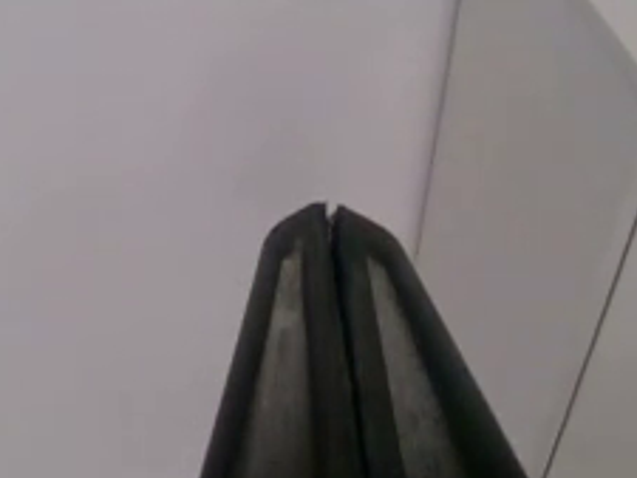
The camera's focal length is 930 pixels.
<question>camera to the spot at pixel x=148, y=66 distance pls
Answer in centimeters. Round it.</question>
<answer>56 centimeters.</answer>
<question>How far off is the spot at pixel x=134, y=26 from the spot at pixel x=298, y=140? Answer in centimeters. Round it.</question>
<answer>13 centimeters.</answer>
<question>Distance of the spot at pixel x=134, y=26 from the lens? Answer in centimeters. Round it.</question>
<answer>54 centimeters.</answer>
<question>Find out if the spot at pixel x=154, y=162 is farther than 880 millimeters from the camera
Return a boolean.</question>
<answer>False</answer>
